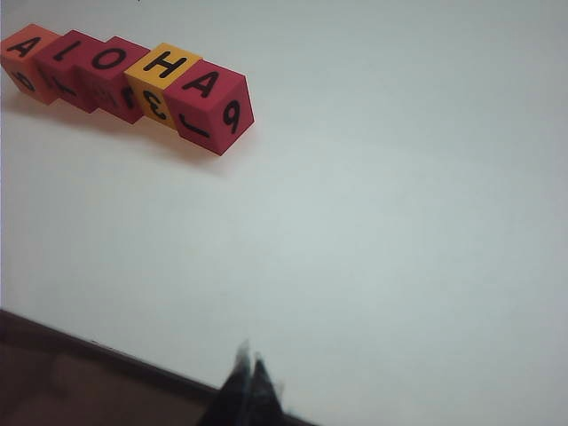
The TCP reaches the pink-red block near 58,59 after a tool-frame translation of 8.3 in to the left, 0.2 in up and 12.8 in forward.
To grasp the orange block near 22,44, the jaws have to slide left.
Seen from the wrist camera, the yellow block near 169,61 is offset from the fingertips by 4.1 in to the left.
